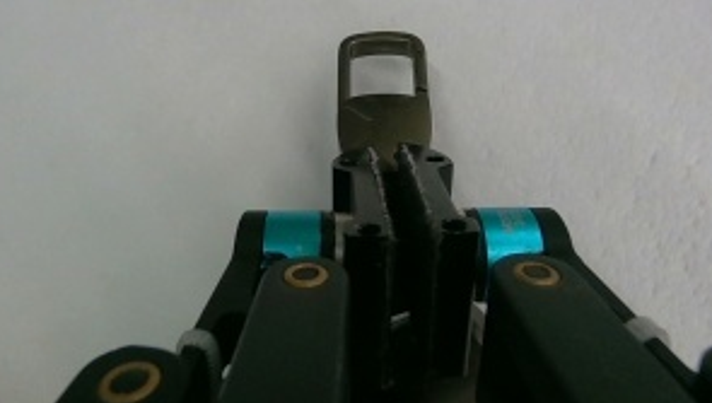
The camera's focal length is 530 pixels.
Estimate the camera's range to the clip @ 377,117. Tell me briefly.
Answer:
That's 10.7 centimeters.
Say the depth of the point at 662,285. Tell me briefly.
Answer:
It's roughly 12.4 centimeters from the lens.
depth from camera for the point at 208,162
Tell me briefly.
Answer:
The point at 208,162 sits about 13.6 centimeters away.
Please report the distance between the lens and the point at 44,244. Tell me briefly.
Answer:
Close to 13.3 centimeters.
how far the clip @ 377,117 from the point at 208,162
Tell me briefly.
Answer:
Looks like 5.3 centimeters.
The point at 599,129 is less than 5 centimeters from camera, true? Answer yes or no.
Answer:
No
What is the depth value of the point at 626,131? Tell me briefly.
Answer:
I'd estimate 13.3 centimeters.
